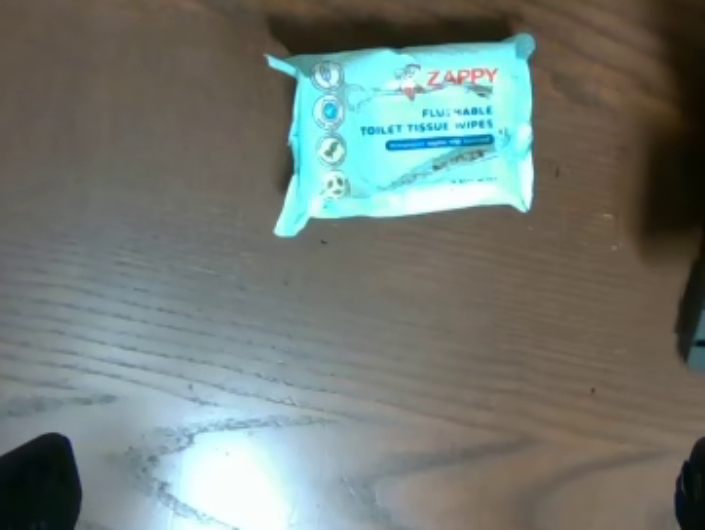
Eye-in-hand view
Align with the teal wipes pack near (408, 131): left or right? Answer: That's right.
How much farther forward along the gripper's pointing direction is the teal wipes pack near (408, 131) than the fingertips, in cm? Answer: I'd say 20 cm.
